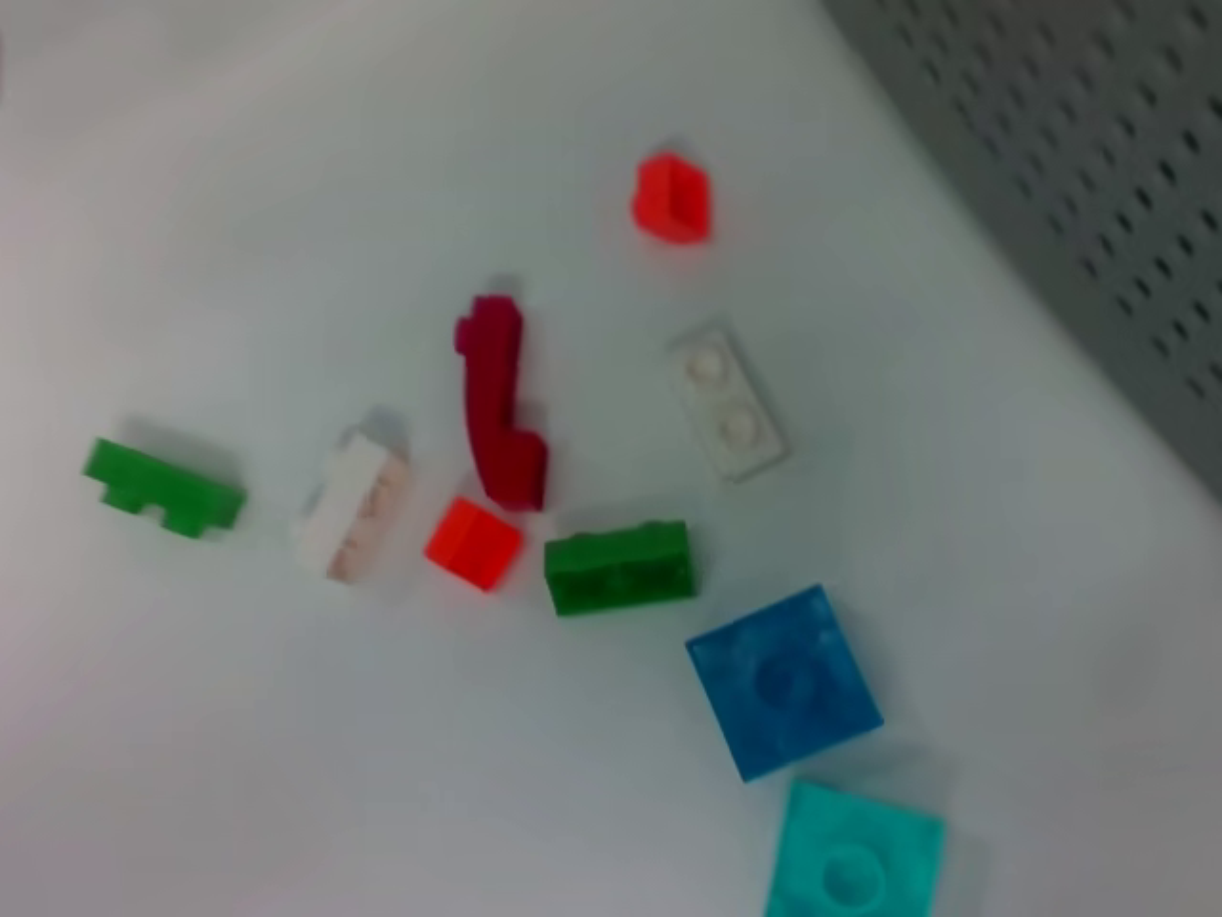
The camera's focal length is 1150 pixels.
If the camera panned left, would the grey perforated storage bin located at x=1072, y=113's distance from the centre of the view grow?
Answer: yes
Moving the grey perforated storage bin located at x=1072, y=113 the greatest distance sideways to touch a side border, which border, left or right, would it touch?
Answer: left
